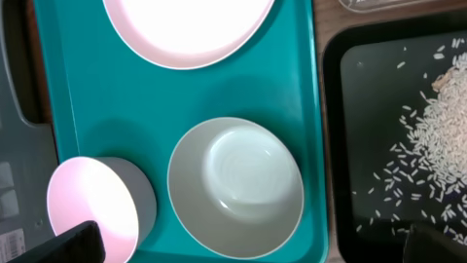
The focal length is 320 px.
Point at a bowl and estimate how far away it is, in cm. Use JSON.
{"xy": [236, 191], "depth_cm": 30.6}
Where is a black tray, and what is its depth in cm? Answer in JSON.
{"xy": [366, 129], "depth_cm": 26.3}
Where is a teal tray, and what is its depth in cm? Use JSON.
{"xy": [128, 103], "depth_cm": 34.2}
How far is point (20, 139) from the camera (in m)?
0.36
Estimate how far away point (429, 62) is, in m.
0.24
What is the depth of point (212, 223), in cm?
29.8
